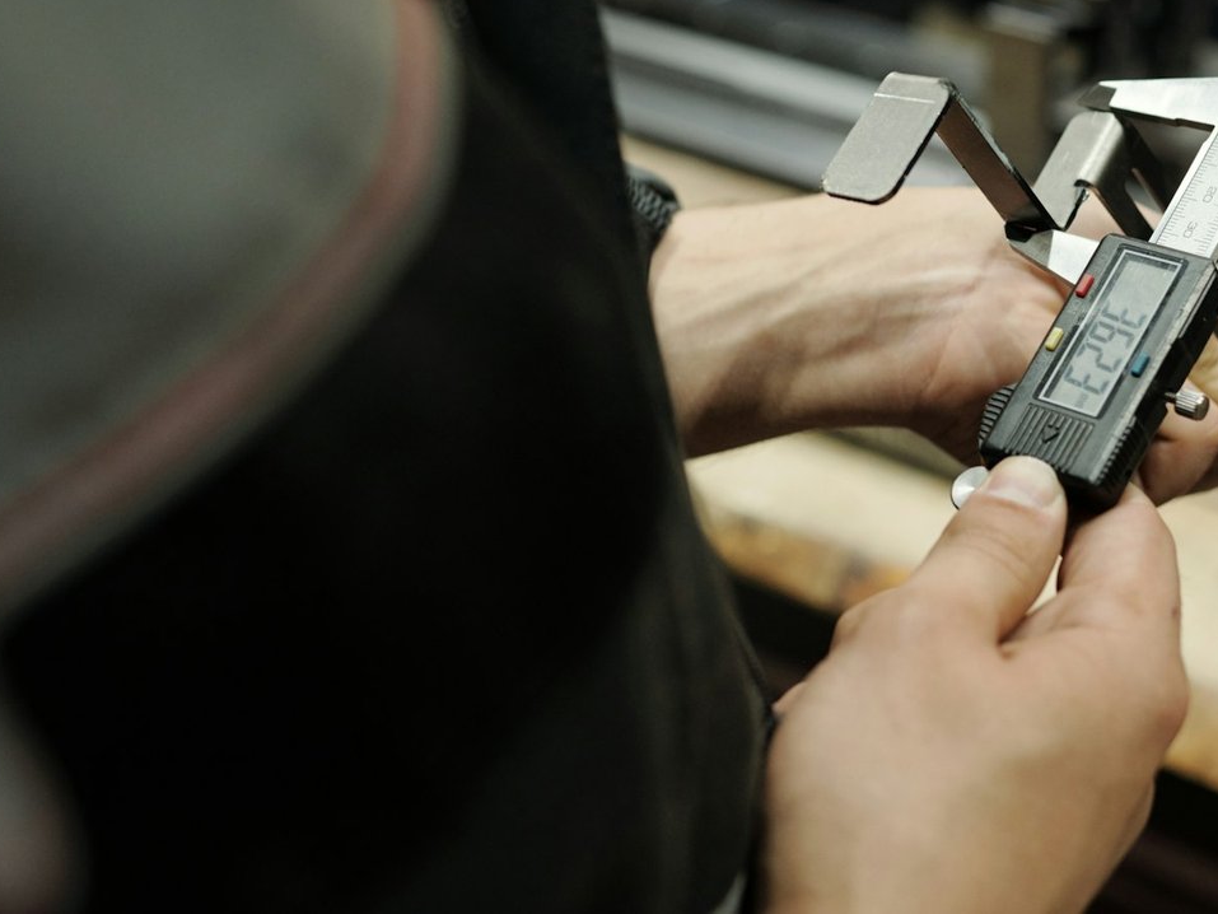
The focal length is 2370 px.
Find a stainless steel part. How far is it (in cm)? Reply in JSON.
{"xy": [970, 148], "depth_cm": 59.1}
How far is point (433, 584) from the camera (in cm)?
37.9
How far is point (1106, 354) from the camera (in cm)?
56.7
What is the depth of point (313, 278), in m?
0.363
